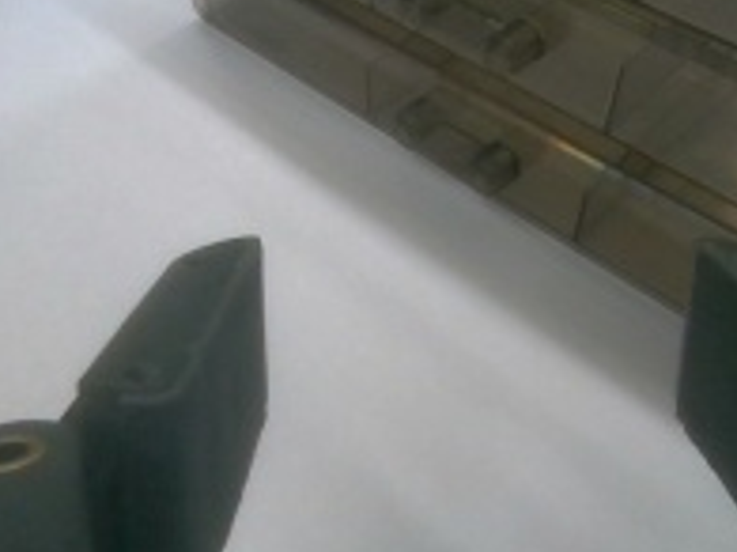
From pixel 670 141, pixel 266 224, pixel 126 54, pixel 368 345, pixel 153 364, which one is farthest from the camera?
pixel 126 54

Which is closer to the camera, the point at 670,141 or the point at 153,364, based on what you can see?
the point at 153,364

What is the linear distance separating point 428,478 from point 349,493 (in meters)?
0.017

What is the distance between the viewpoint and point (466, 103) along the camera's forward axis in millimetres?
205

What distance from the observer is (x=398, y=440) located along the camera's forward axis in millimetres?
180

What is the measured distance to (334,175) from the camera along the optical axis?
231 mm

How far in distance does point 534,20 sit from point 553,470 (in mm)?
97

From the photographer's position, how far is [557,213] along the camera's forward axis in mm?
206

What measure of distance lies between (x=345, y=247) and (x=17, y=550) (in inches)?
6.28

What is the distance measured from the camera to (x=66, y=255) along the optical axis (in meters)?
0.217

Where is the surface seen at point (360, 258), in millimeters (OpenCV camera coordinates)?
(-2, -5, 212)

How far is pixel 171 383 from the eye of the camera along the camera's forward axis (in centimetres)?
7.0

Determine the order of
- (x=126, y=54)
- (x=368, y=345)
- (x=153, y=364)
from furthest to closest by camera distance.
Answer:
(x=126, y=54)
(x=368, y=345)
(x=153, y=364)

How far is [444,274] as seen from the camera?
8.19 inches

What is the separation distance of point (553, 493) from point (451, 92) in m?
0.100

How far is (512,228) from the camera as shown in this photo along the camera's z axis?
0.217 metres

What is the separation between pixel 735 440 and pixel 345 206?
0.149 meters

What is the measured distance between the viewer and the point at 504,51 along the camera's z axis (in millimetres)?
183

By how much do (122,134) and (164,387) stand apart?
0.629ft

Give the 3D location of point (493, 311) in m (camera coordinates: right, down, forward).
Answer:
(0.031, 0.009, 0.200)

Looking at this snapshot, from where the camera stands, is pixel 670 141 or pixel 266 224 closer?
pixel 670 141

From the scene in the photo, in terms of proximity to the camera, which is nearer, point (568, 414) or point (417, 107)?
point (568, 414)

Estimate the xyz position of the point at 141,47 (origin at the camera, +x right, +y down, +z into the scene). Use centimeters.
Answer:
(-7.5, -7.6, 27.2)
